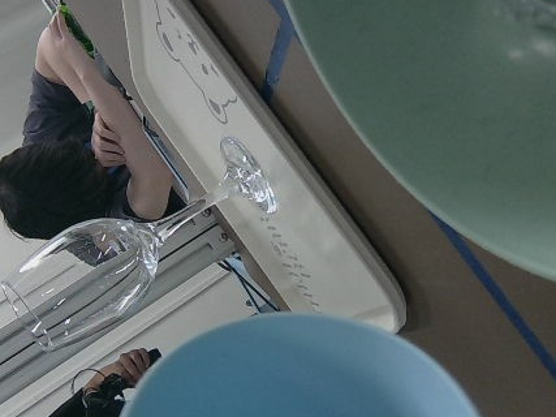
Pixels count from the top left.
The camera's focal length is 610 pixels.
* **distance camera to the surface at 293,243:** 0.483 meters.
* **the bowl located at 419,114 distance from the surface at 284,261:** 0.373 meters.
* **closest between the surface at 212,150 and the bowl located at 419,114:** The bowl located at 419,114.
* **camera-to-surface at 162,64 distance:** 0.512 meters.
